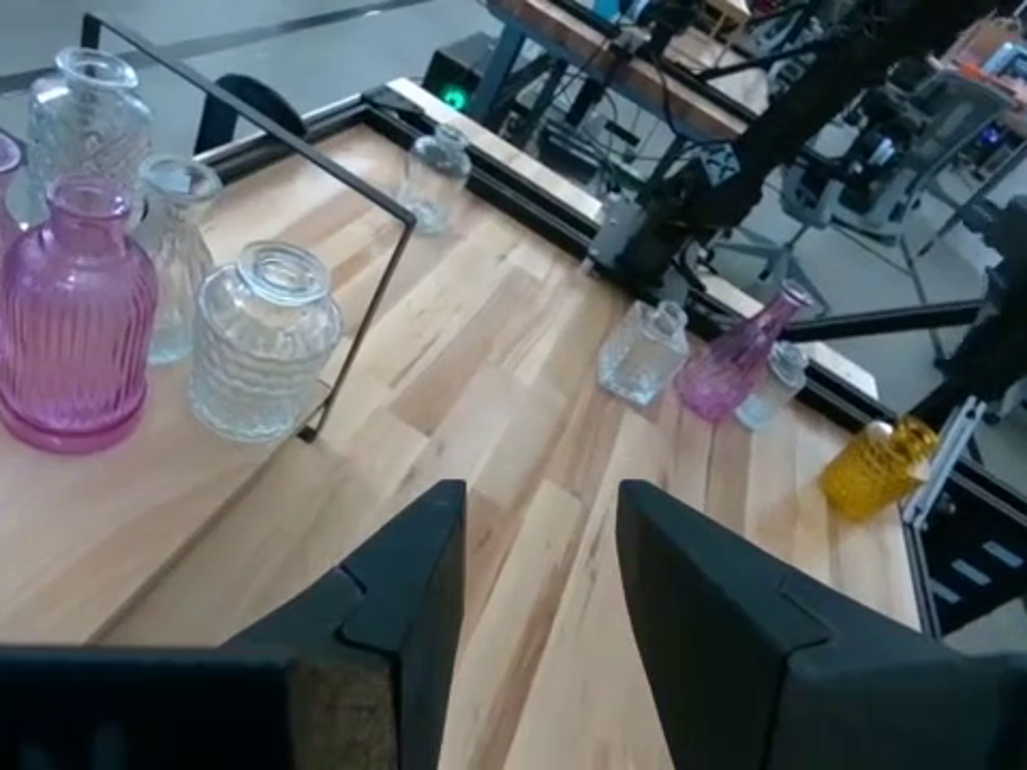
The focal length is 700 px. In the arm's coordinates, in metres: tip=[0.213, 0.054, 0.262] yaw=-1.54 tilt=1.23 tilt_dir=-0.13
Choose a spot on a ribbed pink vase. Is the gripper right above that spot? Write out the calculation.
Ribbed pink vase: at (82, 289)
Going straight down, the gripper lands: below the image
Gap right in the image ≈ -0.135 m
Gap up in the image ≈ 0.171 m
Image right, in the arm's axes = (cos(yaw), sin(yaw)) = (cos(-1.54), sin(-1.54)) = (0.031, -1.000)
Image up, in the arm's axes = (-sin(yaw), cos(yaw)) = (1.000, 0.031)
Move = gap right × image right + gap up × image up = -0.135 × (0.031, -1.000) + 0.171 × (1.000, 0.031) = (0.167, 0.140) m
Target = tip + move = (0.213, 0.054) + (0.167, 0.140) = (0.380, 0.194) m
Length of the move = √(0.167² + 0.140²) = 0.218 m
Lined up (within 0.02 m)? 0.218 ≥ 0.02, so no
